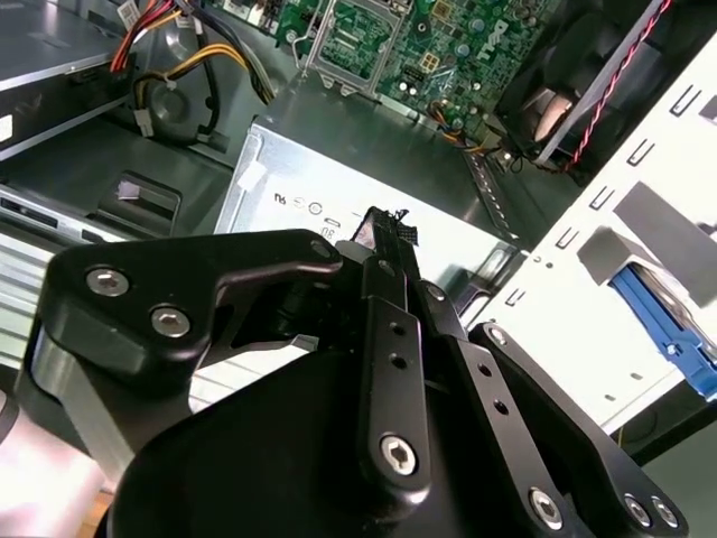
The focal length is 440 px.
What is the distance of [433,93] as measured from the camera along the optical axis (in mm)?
309

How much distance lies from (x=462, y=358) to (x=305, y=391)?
36mm

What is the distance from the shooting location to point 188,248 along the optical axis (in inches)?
3.55

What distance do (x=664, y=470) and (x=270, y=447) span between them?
2.08 m

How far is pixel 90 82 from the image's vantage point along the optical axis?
10.42 inches

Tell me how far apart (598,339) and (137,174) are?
1.449 ft

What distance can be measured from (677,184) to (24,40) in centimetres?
45.0

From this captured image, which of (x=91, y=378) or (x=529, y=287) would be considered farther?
(x=529, y=287)

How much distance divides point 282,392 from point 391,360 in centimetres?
2.1

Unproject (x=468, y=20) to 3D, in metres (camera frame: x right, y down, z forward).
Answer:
(0.072, -0.159, 0.284)

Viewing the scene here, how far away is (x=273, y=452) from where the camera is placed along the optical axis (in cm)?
6.4

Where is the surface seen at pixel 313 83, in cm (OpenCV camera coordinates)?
(-2.8, -11.7, 28.2)

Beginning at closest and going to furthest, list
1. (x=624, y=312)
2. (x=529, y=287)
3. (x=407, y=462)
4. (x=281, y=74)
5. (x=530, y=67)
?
(x=407, y=462), (x=529, y=287), (x=530, y=67), (x=281, y=74), (x=624, y=312)

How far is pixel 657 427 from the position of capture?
1617 millimetres

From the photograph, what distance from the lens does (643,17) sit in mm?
158

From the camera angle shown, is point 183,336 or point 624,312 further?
point 624,312

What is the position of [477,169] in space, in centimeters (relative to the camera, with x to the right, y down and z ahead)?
(8.1, -6.5, 29.8)

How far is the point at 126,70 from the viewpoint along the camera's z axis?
29.6 centimetres

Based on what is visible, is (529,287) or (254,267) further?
(529,287)

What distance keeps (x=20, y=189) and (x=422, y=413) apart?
0.23m

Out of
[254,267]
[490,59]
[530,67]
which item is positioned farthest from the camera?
[490,59]

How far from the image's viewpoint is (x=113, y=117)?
0.33 m

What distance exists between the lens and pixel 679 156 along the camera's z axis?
0.34 meters
